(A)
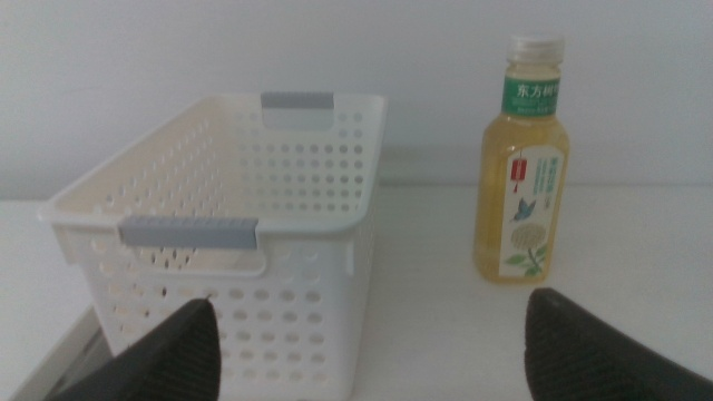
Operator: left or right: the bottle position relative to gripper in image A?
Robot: right
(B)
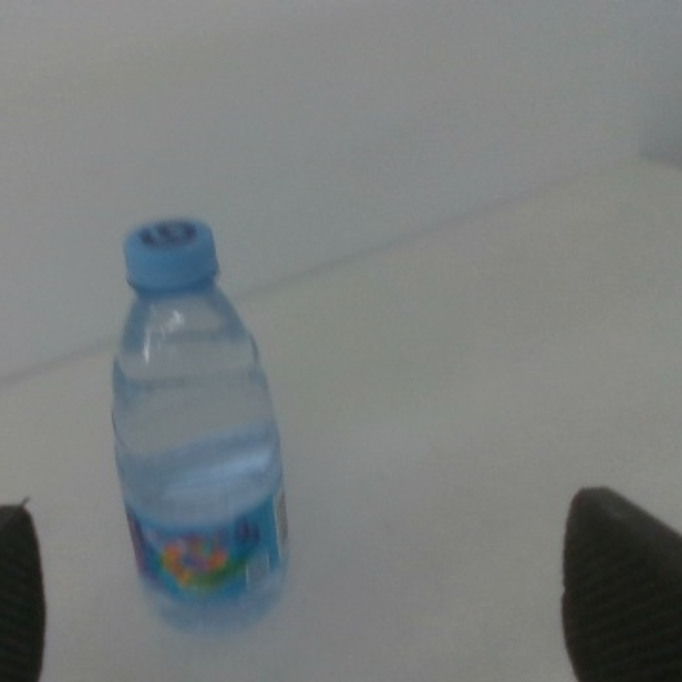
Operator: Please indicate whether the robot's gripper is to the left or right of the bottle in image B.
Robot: right
